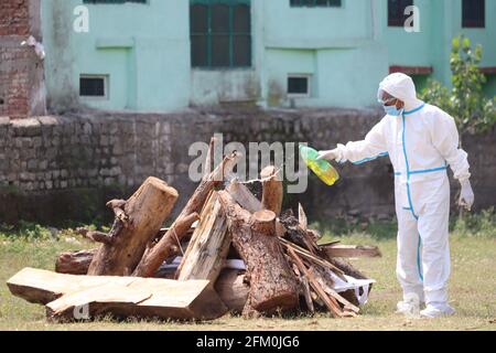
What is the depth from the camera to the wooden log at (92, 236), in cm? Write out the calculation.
Edge pixels: (76, 232), (112, 239)
True size across the view ≈ 36.4 cm
Size in the image = √((112 - 76)² + (239 - 232)²) = 37 px
Focal length ≈ 1460 px
Depth = focal length · true size / size in the image = 1460 · 36.4 / 37 = 1436.3 cm
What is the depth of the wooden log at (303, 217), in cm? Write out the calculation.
Edge pixels: (300, 203), (303, 230)
True size across the view ≈ 28.0 cm
Size in the image = √((303 - 300)² + (230 - 203)²) = 27 px
Depth = focal length · true size / size in the image = 1460 · 28.0 / 27 = 1514.1 cm
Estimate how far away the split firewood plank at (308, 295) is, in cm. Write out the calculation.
Edge pixels: (304, 276), (311, 313)
True size across the view ≈ 35.5 cm
Size in the image = √((311 - 304)² + (313 - 276)²) = 38 px
Depth = focal length · true size / size in the image = 1460 · 35.5 / 38 = 1363.9 cm
